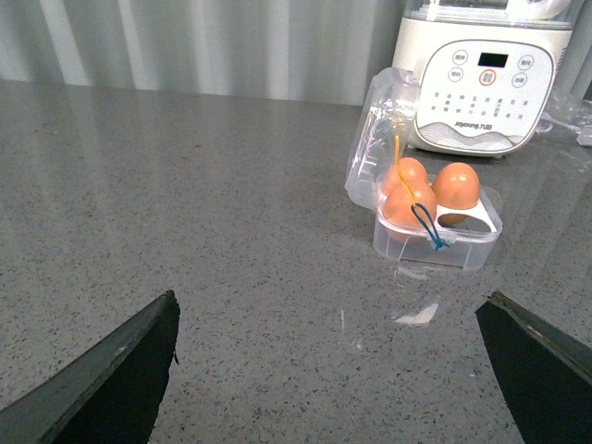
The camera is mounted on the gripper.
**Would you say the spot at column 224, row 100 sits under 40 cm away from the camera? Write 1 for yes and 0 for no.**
0

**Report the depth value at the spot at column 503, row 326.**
approximately 9.0 cm

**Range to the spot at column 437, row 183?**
approximately 33.8 cm

